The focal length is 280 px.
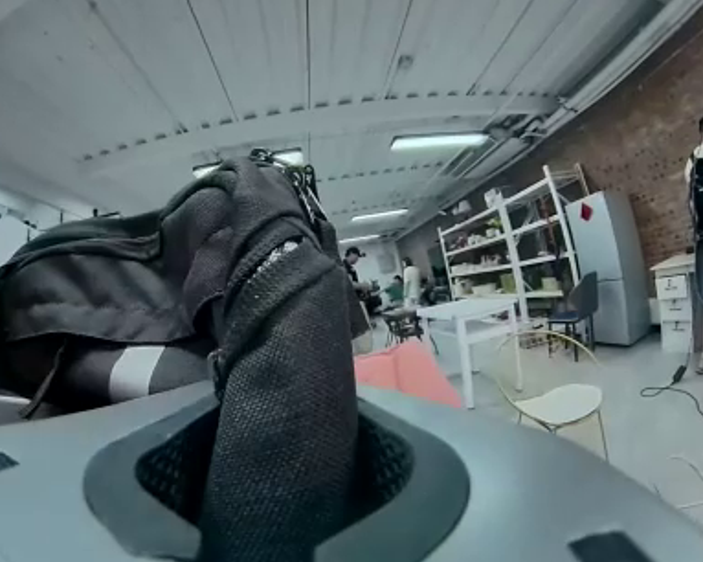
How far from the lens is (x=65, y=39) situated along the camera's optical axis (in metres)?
0.75

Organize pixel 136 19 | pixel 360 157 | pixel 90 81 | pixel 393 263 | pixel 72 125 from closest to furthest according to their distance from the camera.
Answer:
1. pixel 136 19
2. pixel 90 81
3. pixel 72 125
4. pixel 360 157
5. pixel 393 263

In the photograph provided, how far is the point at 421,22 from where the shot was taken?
162.0cm

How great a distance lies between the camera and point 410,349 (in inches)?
44.79

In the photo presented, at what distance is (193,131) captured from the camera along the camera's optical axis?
2.21 meters

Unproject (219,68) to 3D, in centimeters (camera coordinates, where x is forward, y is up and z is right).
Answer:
(158.7, 163.0, -94.5)

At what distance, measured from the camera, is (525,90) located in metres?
2.71

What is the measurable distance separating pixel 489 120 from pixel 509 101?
0.48 metres

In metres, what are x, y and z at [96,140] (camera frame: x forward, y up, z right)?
(1.787, 1.373, -2.488)

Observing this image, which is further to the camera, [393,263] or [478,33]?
[393,263]

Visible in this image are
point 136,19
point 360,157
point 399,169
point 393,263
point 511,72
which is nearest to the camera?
point 136,19

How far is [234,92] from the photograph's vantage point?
6.246 feet

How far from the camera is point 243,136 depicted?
232.7 cm

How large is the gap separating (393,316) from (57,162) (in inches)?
191.36

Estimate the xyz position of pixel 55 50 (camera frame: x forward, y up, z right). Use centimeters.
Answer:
(76.9, 150.7, -186.5)

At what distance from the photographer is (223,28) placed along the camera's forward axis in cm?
125.2

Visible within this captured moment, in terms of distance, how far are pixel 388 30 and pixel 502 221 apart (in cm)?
304.0

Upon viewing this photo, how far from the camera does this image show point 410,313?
13.802 ft

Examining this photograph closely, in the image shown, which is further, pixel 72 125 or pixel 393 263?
pixel 393 263

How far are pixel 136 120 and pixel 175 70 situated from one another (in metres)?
0.74

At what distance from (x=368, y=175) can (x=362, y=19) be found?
2.94m

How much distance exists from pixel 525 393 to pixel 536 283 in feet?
6.67

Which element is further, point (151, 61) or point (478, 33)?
point (478, 33)
